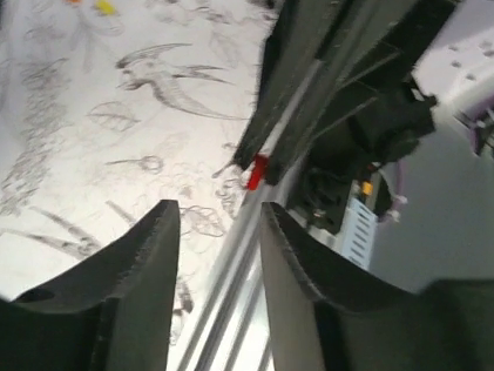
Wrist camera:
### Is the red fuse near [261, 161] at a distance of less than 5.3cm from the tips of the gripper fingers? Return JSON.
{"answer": true}

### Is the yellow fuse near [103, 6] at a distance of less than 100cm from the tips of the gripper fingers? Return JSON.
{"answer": true}

